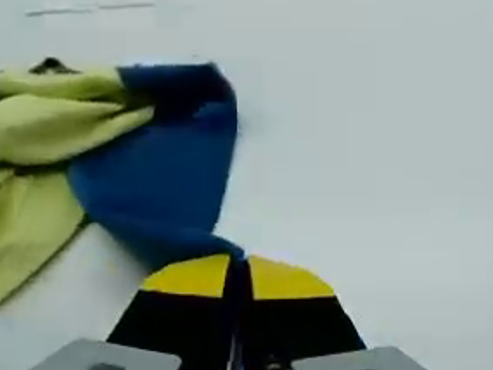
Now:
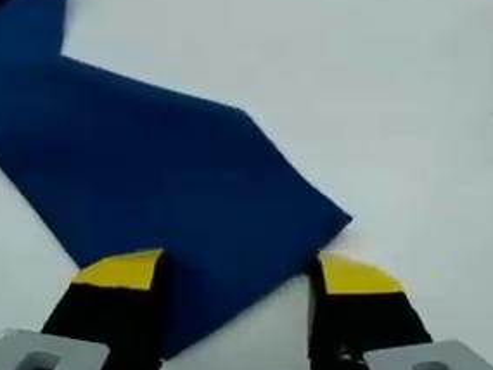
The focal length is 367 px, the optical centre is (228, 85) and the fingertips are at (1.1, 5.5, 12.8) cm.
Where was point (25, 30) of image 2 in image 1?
[196, 157]
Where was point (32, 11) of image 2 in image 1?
[204, 141]
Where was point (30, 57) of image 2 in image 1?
[201, 187]
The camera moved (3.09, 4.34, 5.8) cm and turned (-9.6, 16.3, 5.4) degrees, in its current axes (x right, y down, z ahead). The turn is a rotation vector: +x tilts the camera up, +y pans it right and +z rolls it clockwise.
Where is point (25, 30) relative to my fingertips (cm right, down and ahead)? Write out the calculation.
Same point in image 1: (196, 157)
Lens distortion: too large to triangulate
Estimated depth ≈ 19.1 cm
Right of the camera ≈ -12.0 cm
Down from the camera ≈ -3.3 cm
From the fingertips = (right, down, depth) − fingertips = (-12.0, -3.3, 19.1) − (1.1, 5.5, 12.8) = (-13.1, -8.8, 6.3) cm
Is that point where the fingertips would close? no
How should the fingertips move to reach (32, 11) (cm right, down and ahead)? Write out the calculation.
Same point in image 1: (204, 141)
Lens distortion: too large to triangulate
Estimated depth ≈ 20.0 cm
Right of the camera ≈ -12.1 cm
Down from the camera ≈ -4.6 cm
From the fingertips = (right, down, depth) − fingertips = (-12.1, -4.6, 20.0) − (1.1, 5.5, 12.8) = (-13.2, -10.1, 7.2) cm
Is that point where the fingertips would close? no
